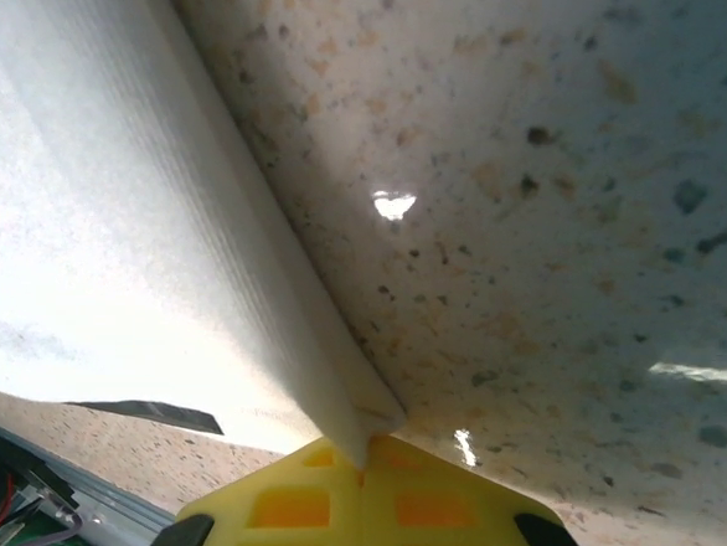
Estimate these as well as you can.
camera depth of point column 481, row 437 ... 0.082m
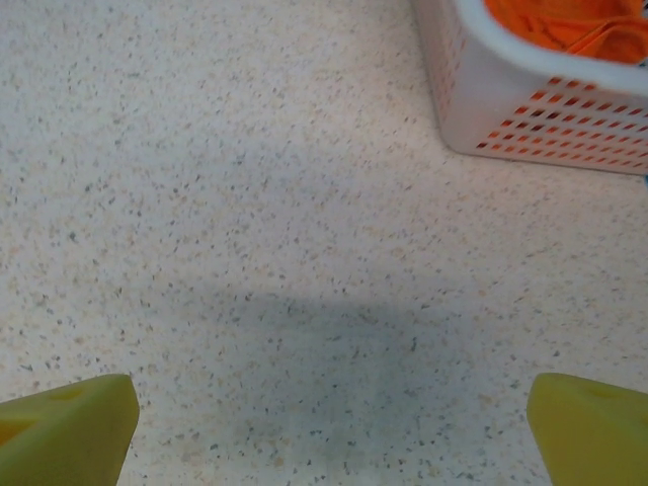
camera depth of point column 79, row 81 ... 0.259m
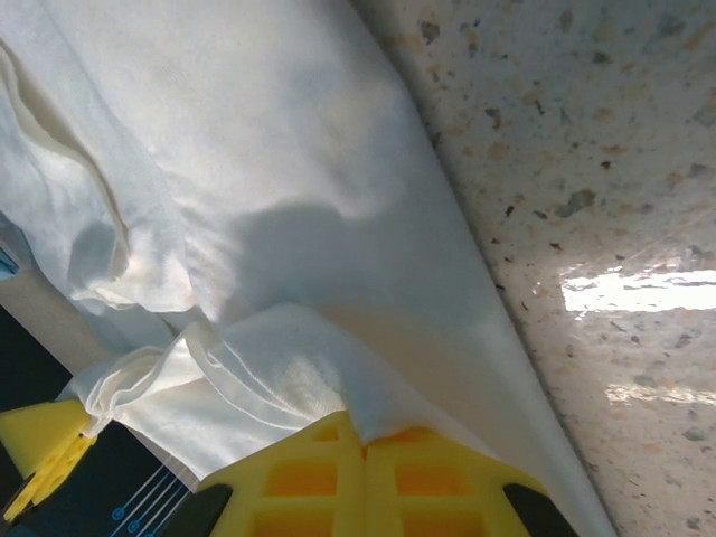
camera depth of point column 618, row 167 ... 0.067m
